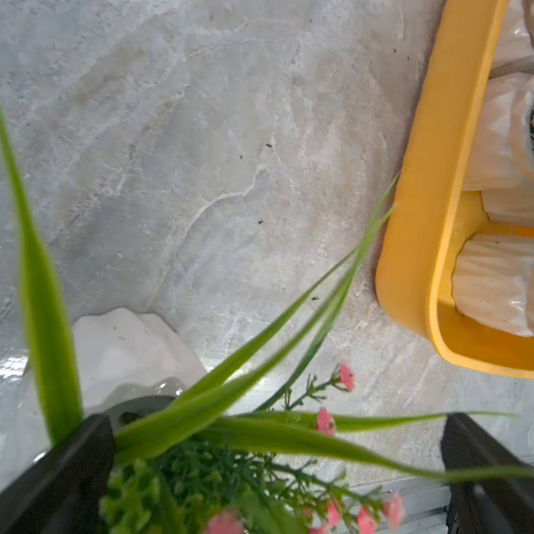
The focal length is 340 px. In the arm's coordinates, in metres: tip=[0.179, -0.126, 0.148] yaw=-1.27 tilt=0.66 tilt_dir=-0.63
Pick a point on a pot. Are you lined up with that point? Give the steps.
Pot: pixel (503, 268)
Spot straight below the gripper: (163, 301)
Gap right in the image ≈ 0.297 m
Gap up in the image ≈ -0.004 m
Image right, in the arm's axes = (cos(yaw), sin(yaw)) = (cos(-1.27), sin(-1.27)) = (0.296, -0.955)
Image up, in the arm's axes = (-sin(yaw), cos(yaw)) = (0.955, 0.296)
Move = gap right × image right + gap up × image up = 0.297 × (0.296, -0.955) + (-0.004) × (0.955, 0.296) = (0.084, -0.285) m
Goal = tip + move = (0.179, -0.126) + (0.084, -0.285) = (0.263, -0.411) m
Length of the move = √(0.084² + (-0.285)²) = 0.297 m
Lined up (within 0.02 m)? 0.297 ≥ 0.02, so no
